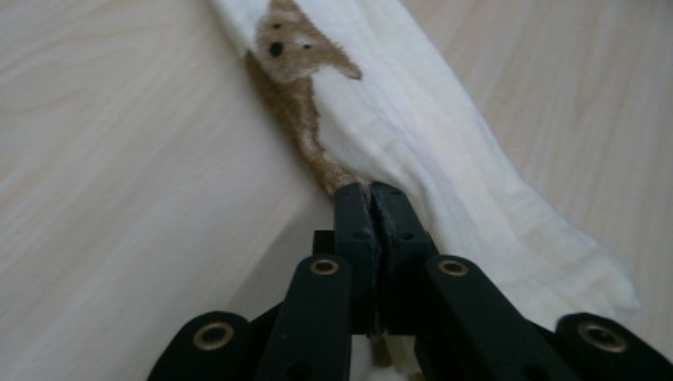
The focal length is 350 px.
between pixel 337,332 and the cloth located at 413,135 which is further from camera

the cloth located at 413,135

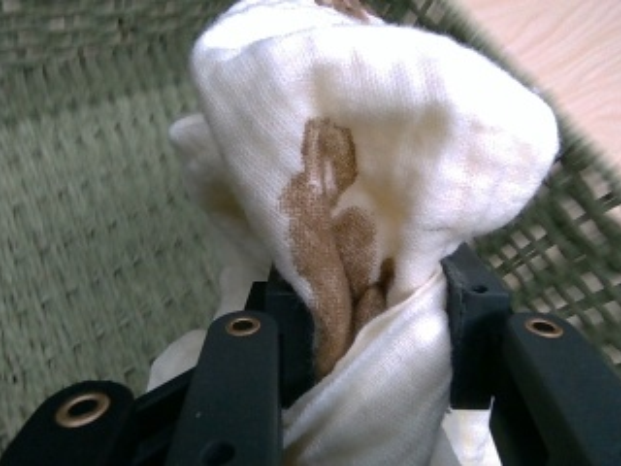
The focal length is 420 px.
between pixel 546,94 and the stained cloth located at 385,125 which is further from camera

pixel 546,94

